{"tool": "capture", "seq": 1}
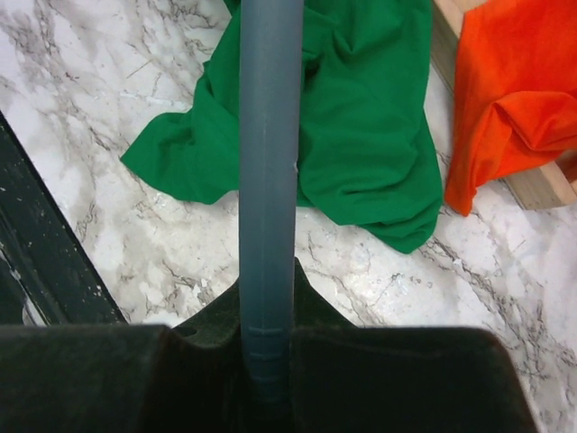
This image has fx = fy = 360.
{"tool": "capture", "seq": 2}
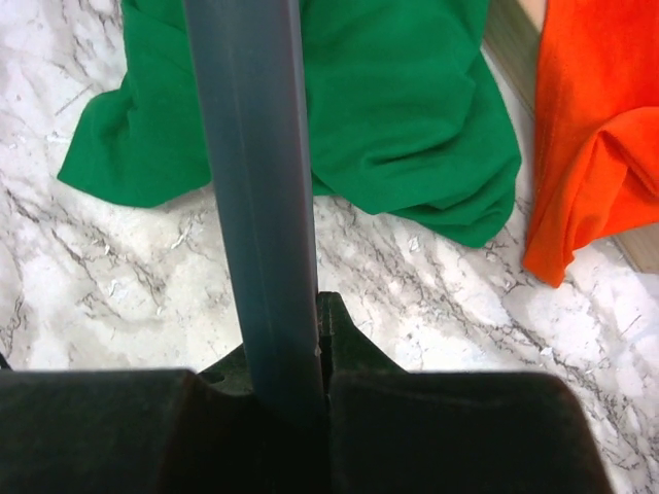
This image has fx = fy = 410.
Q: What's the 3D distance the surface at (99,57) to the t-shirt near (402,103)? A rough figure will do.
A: About 211 millimetres.
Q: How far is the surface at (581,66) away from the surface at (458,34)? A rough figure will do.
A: About 73 millimetres.
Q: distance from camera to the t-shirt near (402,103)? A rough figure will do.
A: About 235 millimetres.
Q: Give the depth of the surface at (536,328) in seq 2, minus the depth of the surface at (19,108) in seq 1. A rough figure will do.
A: -62 millimetres.
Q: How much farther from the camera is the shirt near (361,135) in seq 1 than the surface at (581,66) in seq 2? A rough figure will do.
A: 87 millimetres.
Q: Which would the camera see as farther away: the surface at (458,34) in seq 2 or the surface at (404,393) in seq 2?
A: The surface at (458,34) in seq 2.
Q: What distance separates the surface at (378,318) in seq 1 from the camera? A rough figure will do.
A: About 352 millimetres.
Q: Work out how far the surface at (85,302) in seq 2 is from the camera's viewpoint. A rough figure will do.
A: About 275 millimetres.
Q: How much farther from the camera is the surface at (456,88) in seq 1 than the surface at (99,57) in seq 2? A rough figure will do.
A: 51 millimetres.
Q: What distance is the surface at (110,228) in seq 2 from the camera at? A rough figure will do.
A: About 276 millimetres.
